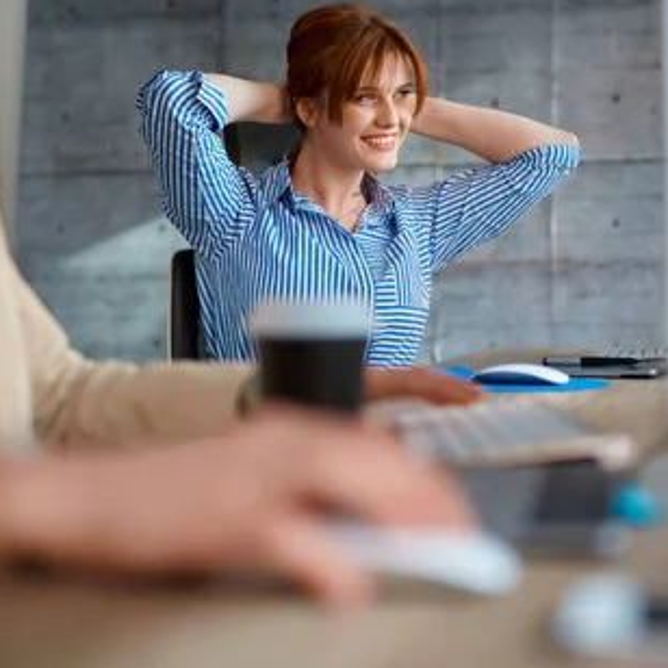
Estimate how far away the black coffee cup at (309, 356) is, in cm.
73.3
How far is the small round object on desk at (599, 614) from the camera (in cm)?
41.1
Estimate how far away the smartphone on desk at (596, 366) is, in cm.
182.6
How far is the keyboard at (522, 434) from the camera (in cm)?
80.1
